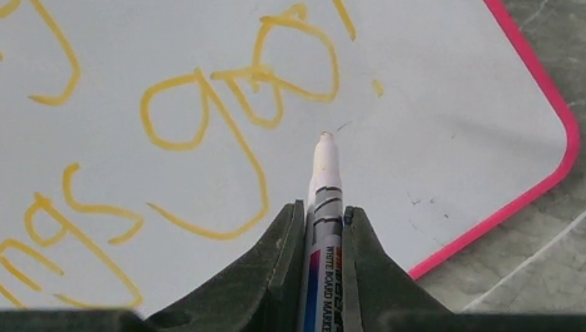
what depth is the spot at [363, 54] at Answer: roughly 9.5 inches
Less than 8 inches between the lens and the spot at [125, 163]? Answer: no
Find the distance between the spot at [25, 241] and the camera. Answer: roughly 11.2 inches
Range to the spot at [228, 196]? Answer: roughly 10.6 inches
